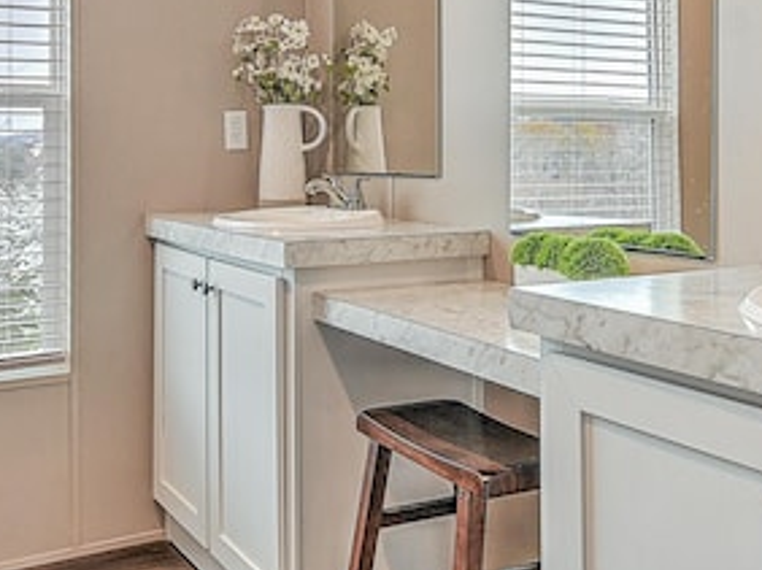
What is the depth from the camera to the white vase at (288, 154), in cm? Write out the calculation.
Edge pixels: (296, 104), (289, 205)
Actual size across the line of sight ≈ 29.5 cm
Size in pixels = √((296 - 289)² + (205 - 104)²) = 101 px
Focal length ≈ 990 px
Distance from the camera = focal length · actual size / size in pixels = 990 · 29.5 / 101 = 289.2 cm
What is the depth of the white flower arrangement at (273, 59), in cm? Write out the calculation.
Edge pixels: (232, 60), (326, 60)
Actual size across the line of sight ≈ 27.4 cm
Size in pixels = 326 - 232 = 94 px
Distance from the camera = focal length · actual size / size in pixels = 990 · 27.4 / 94 = 288.6 cm
